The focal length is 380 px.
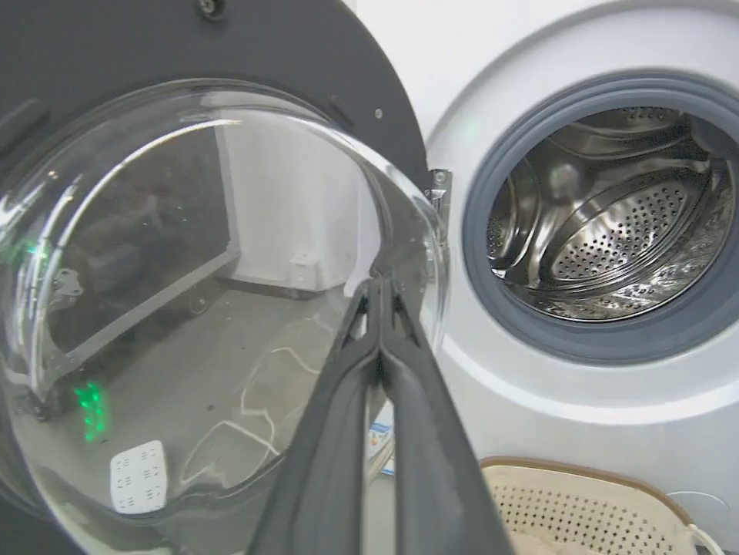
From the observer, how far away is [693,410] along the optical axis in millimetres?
434

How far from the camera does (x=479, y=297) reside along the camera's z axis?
480mm

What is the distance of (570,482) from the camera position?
0.518 m

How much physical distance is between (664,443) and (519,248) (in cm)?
44.0

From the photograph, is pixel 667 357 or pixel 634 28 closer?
pixel 634 28

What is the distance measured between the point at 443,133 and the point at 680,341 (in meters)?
0.374

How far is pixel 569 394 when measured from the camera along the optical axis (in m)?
0.493

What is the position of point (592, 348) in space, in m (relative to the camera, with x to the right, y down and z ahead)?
(0.284, 0.092, 0.464)

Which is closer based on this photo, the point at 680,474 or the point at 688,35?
the point at 688,35

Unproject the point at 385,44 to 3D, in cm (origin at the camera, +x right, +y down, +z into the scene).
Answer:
(1.6, -23.8, 37.5)

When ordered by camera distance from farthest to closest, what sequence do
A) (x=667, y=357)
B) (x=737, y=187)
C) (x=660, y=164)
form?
(x=660, y=164) → (x=667, y=357) → (x=737, y=187)

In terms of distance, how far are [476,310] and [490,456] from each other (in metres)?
0.239

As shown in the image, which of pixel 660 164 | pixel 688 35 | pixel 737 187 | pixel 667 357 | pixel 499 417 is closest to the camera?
pixel 688 35

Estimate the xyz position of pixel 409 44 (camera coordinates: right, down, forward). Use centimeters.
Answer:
(4.1, -23.6, 37.0)

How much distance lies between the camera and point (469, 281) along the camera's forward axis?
476 millimetres

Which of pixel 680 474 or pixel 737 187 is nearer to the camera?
pixel 737 187

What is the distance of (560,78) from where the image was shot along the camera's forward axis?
1.162ft

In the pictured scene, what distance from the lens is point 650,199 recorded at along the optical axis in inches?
25.42

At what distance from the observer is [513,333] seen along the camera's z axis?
1.598 ft

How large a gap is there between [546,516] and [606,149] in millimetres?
619

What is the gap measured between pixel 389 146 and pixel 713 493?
0.630m

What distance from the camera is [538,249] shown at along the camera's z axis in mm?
774

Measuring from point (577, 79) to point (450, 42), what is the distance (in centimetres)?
13.1
